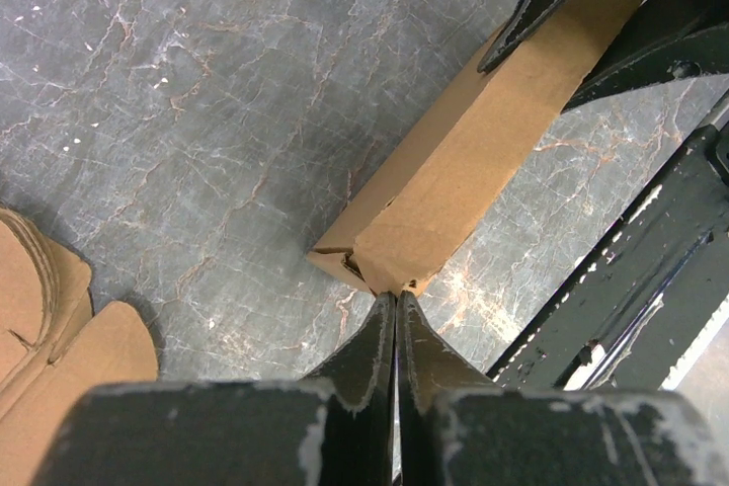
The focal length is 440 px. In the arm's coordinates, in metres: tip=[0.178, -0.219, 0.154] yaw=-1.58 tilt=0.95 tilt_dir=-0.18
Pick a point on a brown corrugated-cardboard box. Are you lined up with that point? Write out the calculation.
Brown corrugated-cardboard box: at (411, 217)
Where the gripper would land if lowered straight down: (347, 283)
Gap right in the picture ≈ 0.008 m
Gap up in the picture ≈ 0.029 m
Picture right, in the arm's axes = (cos(yaw), sin(yaw)) = (cos(-1.58), sin(-1.58)) = (-0.009, -1.000)
Picture up, in the arm's axes = (-sin(yaw), cos(yaw)) = (1.000, -0.009)
Move = gap right * picture right + gap up * picture up = 0.008 * (-0.009, -1.000) + 0.029 * (1.000, -0.009) = (0.029, -0.008) m
Goal = tip + move = (0.178, -0.219) + (0.029, -0.008) = (0.207, -0.227) m
Length of the move = sqrt(0.029^2 + (-0.008)^2) = 0.030 m
Lined up (within 0.02 m)? 0.030 >= 0.02, so no
